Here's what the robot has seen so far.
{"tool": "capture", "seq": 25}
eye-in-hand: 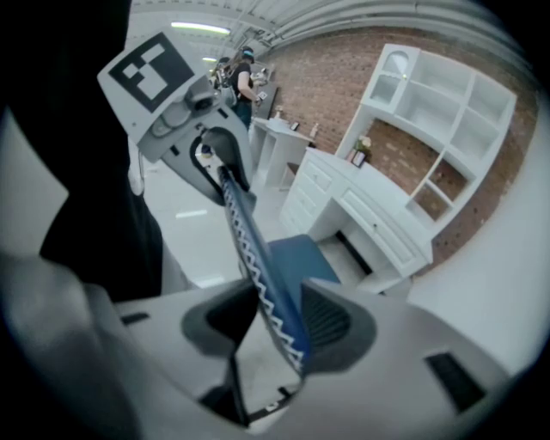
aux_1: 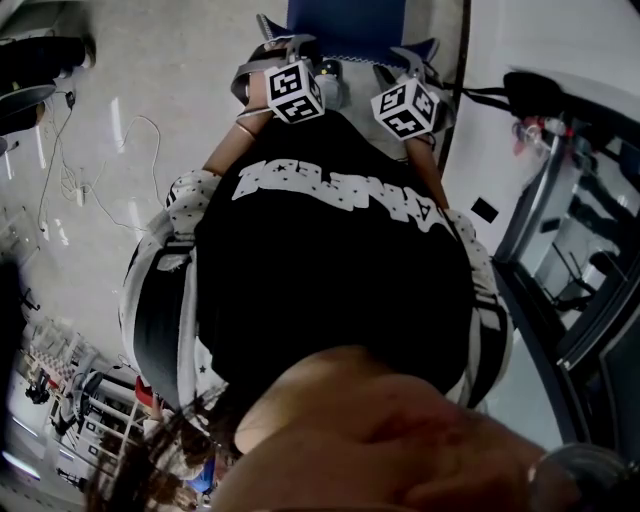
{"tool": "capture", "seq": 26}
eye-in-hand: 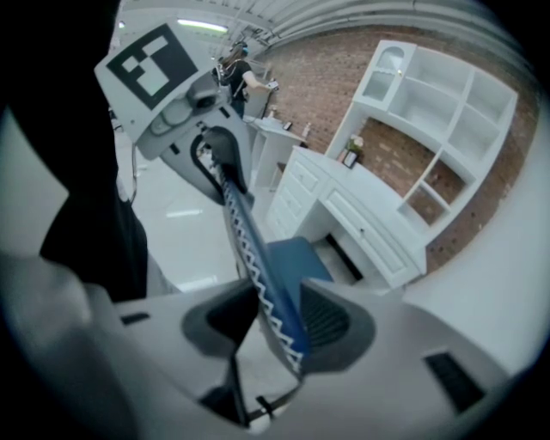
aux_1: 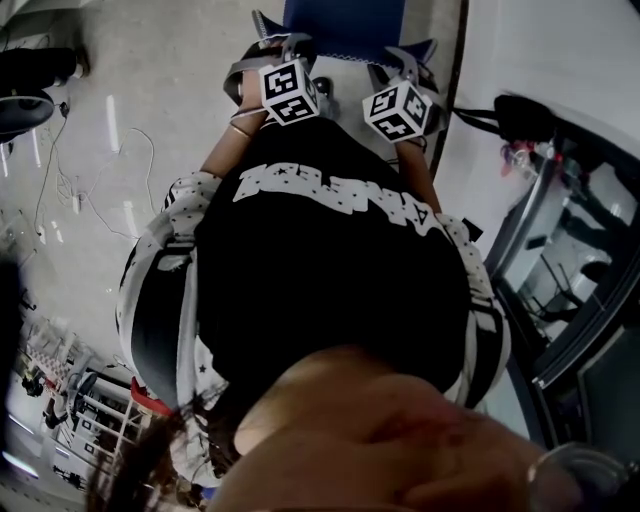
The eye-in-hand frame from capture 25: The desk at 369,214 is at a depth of 59.5 centimeters.
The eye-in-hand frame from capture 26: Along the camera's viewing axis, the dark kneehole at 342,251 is 127.7 centimeters out.
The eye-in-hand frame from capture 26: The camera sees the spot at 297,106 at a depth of 156.4 centimeters.
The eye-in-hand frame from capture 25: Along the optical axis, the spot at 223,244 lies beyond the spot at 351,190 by 30.7 centimeters.
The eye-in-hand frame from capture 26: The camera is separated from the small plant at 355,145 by 94.6 centimeters.
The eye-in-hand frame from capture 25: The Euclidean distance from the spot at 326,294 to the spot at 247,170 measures 16.7 centimeters.
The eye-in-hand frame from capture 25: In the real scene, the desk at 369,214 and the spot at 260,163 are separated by 163.2 centimeters, point to point.
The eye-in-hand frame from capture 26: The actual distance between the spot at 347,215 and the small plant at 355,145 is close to 78.6 centimeters.
